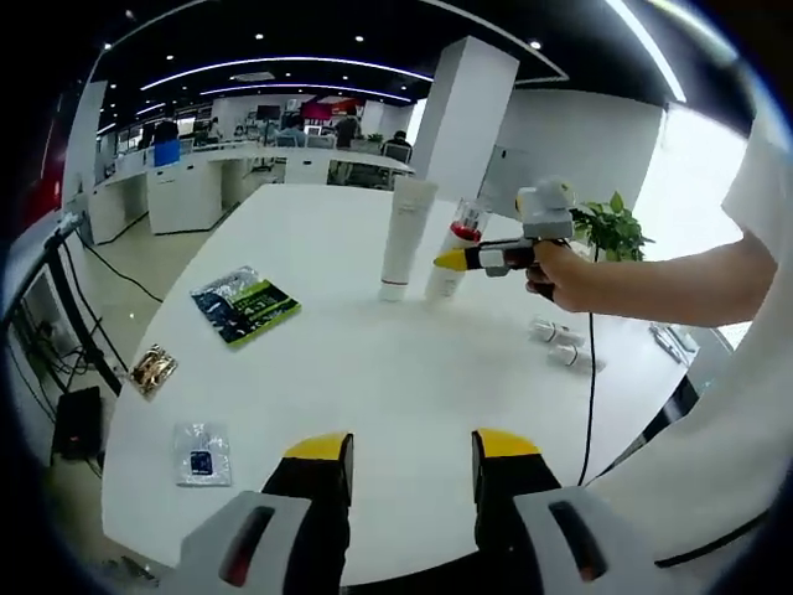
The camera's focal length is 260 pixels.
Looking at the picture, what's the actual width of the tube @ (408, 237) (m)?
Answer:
Roughly 0.046m.
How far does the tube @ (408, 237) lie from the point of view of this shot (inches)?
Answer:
13.5in.
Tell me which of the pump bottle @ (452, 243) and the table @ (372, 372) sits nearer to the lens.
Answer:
It's the table.
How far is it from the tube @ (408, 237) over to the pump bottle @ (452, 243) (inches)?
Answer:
Roughly 2.4in in a straight line.
